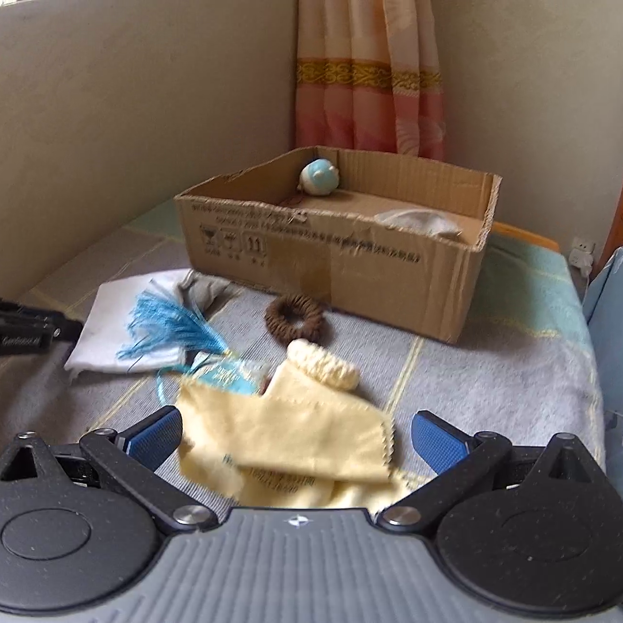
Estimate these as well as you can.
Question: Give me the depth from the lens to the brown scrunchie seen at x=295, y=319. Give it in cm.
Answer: 27.2 centimetres

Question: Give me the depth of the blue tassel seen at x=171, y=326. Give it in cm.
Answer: 24.3 centimetres

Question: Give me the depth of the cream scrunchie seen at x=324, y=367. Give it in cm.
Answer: 19.7 centimetres

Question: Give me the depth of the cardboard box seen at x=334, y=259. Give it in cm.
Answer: 24.6 centimetres

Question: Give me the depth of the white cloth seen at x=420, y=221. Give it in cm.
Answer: 32.5 centimetres

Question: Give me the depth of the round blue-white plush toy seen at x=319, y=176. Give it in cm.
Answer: 41.1 centimetres

